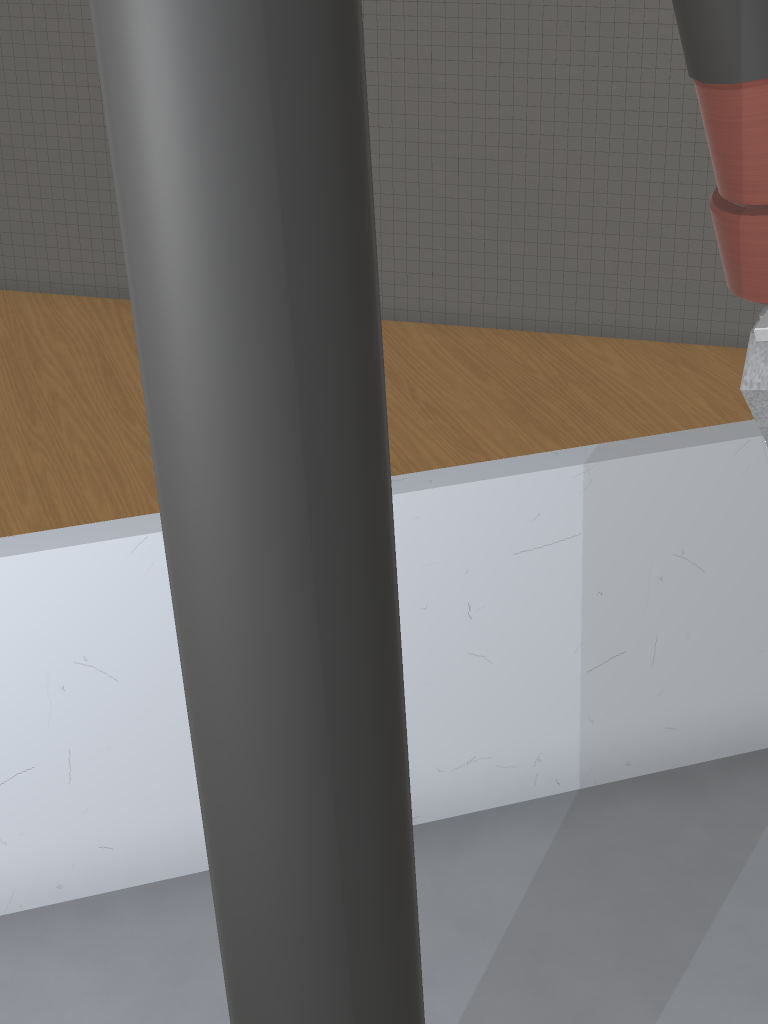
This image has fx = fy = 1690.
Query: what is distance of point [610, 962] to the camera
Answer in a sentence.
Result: The depth is 2.6 ft.
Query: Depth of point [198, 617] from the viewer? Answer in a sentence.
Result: Its depth is about 1.4 ft.
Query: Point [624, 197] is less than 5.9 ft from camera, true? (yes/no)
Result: No.
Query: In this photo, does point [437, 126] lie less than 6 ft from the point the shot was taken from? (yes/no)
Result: No.
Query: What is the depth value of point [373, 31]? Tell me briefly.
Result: Approximately 11.3 ft.
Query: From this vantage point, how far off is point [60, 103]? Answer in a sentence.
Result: That's 12.2 ft.
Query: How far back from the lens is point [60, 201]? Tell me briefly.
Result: Looks like 12.5 ft.
